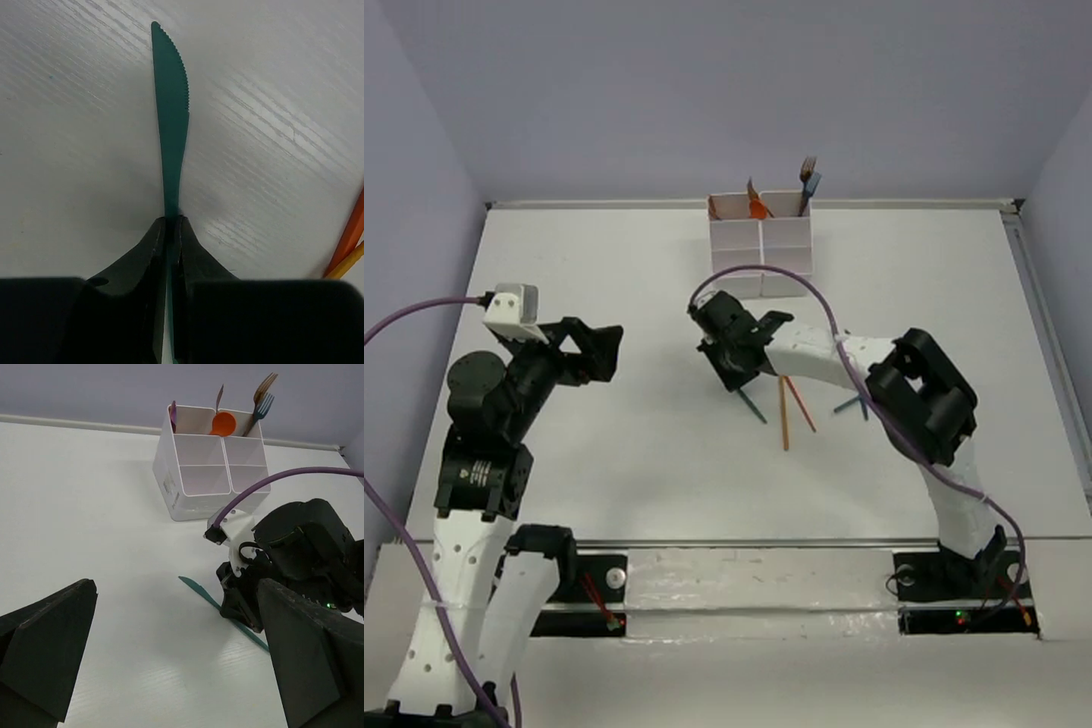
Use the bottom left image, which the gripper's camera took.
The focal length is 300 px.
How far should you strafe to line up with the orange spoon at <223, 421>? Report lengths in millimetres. right by 69 millimetres
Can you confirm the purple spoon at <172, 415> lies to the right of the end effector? no
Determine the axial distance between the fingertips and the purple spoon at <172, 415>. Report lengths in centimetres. 40.3 centimetres
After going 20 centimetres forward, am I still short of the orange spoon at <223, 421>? yes
